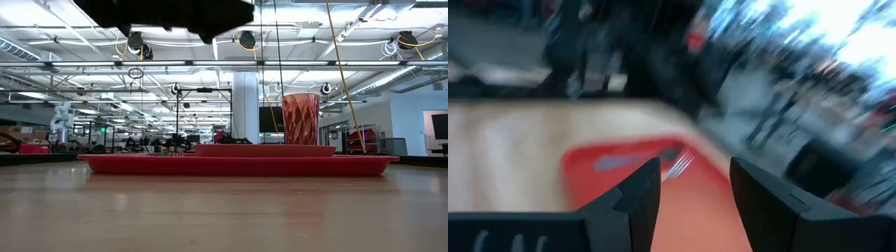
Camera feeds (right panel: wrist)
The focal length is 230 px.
Q1. How close are the fingertips to the blue-handled spoon @ (616, 163), distance-wise?
Options: 74.6 cm | 36.8 cm
A1. 36.8 cm

Q2. How far does the hand need to go straight ahead to be even with the fork @ (679, 163)?
Options: 36.6 cm | 76.3 cm
A2. 36.6 cm

